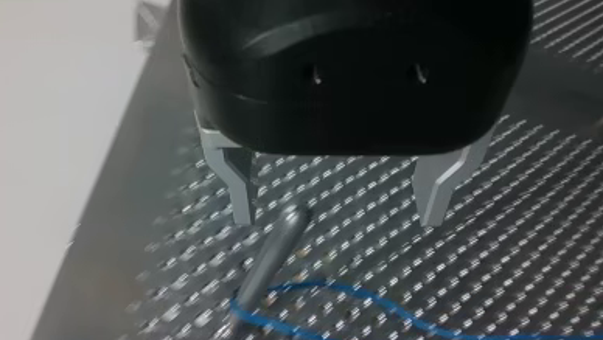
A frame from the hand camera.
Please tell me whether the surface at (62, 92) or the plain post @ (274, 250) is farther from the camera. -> surface at (62, 92)
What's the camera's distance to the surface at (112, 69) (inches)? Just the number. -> 15
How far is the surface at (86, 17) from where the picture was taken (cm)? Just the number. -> 40
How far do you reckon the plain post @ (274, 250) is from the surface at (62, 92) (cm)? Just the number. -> 25
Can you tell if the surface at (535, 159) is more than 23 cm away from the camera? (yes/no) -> yes
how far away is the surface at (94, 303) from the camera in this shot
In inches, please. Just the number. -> 11
